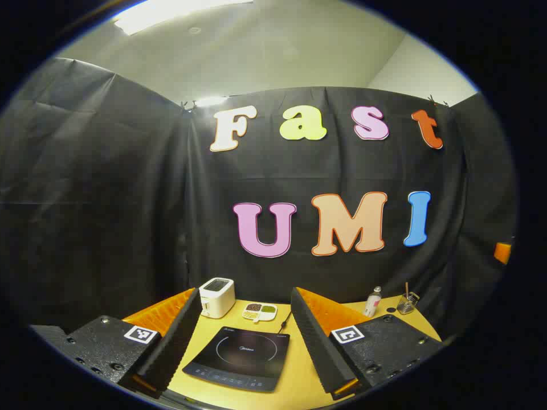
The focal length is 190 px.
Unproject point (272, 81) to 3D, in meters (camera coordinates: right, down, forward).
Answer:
(0.025, -0.857, 0.876)

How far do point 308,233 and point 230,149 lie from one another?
612 mm

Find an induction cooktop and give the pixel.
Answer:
(240, 357)

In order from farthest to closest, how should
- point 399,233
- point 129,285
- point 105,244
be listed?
point 399,233 > point 129,285 > point 105,244

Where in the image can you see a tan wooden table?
(301, 376)

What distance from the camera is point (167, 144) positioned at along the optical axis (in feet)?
2.54

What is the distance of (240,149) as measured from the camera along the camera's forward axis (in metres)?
0.88

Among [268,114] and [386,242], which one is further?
[268,114]

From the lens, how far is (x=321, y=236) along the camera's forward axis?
802 millimetres

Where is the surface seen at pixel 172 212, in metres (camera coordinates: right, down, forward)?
(-0.507, 0.040, 0.815)

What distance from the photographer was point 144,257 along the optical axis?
597 mm

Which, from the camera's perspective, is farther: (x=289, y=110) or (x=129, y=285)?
(x=289, y=110)

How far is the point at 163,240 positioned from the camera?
0.74 m

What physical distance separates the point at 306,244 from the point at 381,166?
0.56 m

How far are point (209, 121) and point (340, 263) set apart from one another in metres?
1.10

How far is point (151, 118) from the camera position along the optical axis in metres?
0.65

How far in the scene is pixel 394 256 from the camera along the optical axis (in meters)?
0.74

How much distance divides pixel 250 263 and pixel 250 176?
493 millimetres

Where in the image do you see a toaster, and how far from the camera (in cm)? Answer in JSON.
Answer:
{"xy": [216, 296], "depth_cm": 63.2}

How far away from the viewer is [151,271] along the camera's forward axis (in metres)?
0.62
